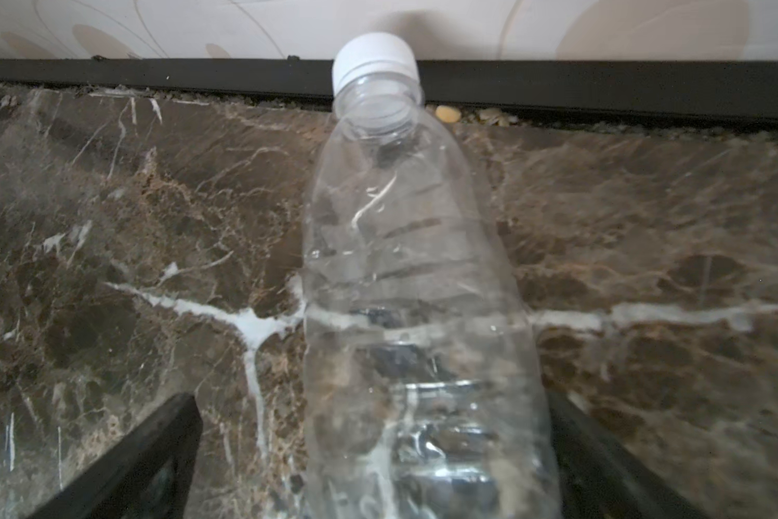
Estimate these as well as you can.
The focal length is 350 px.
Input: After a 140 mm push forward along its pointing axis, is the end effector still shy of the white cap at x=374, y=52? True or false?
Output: false
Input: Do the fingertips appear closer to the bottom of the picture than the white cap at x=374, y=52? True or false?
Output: true
